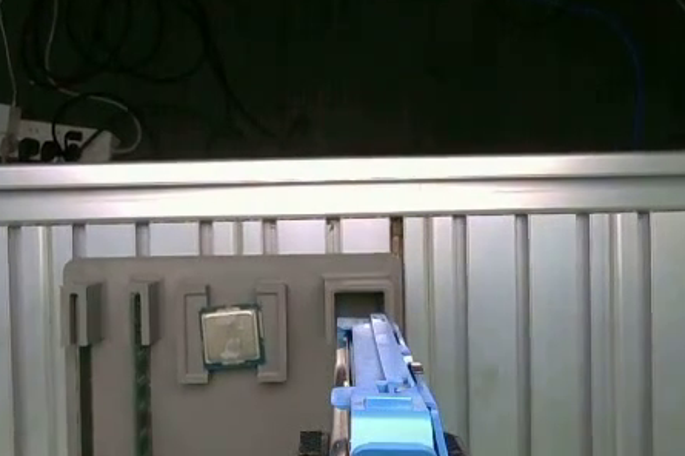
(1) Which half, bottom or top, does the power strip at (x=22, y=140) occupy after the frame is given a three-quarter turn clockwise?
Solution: bottom
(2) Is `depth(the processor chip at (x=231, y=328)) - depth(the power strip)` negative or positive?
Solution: negative
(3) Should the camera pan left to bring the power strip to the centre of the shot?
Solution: yes
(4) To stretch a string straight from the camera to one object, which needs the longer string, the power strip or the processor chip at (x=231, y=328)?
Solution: the power strip
